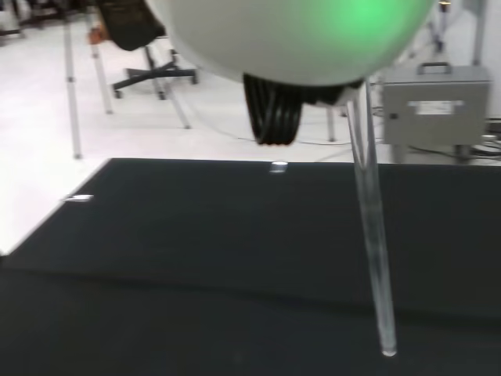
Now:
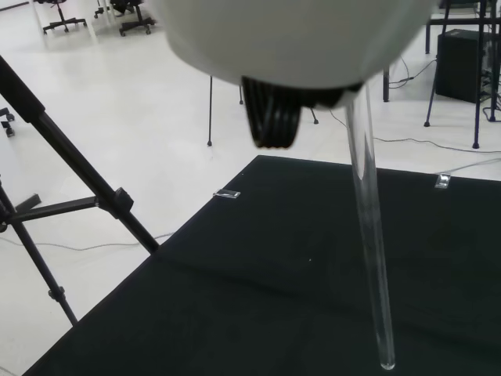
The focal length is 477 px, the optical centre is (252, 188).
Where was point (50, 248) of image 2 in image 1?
out of view
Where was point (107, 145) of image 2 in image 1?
out of view
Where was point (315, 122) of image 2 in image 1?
[188, 127]
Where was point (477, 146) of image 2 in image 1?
[333, 140]
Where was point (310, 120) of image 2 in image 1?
[180, 126]
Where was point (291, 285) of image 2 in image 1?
[141, 275]
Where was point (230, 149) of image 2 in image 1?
[101, 160]
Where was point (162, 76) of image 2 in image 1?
[20, 89]
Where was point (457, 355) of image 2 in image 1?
[285, 310]
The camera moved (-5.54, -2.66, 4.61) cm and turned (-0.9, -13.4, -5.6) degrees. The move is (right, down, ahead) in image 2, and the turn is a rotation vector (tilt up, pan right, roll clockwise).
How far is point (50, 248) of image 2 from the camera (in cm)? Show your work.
Same point in image 1: out of view, so can't triangulate
Depth ≈ 203.0 cm
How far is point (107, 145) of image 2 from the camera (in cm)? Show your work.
Same point in image 1: out of view, so can't triangulate
Depth ≈ 293.8 cm
